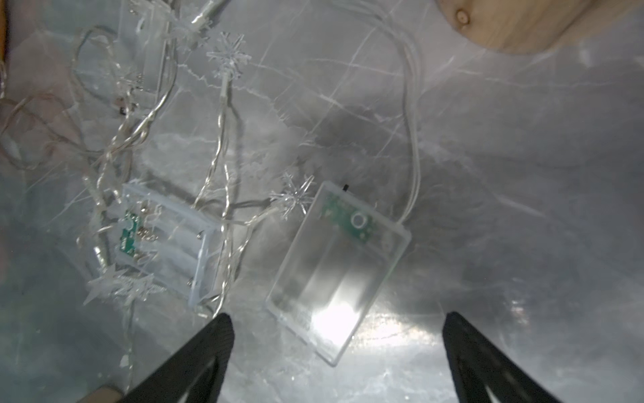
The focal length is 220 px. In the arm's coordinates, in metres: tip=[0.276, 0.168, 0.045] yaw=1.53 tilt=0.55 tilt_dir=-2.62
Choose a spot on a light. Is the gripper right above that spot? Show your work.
Light: at (221, 139)
Spot straight below the gripper: (353, 290)
Error right in the picture ≈ -0.091 m
Error up in the picture ≈ 0.086 m
Picture right, in the arm's axes = (cos(yaw), sin(yaw)) = (cos(1.53), sin(1.53)) = (0.041, 0.999)
Picture up, in the arm's axes = (-sin(yaw), cos(yaw)) = (-0.999, 0.041)
Move = error right × picture right + error up × picture up = -0.091 × (0.041, 0.999) + 0.086 × (-0.999, 0.041) = (-0.090, -0.087) m
Goal = tip + move = (0.276, 0.168) + (-0.090, -0.087) = (0.186, 0.081) m
Length of the move = √((-0.090)² + (-0.087)²) = 0.125 m
Lined up (within 0.02 m)? 0.125 ≥ 0.02, so no
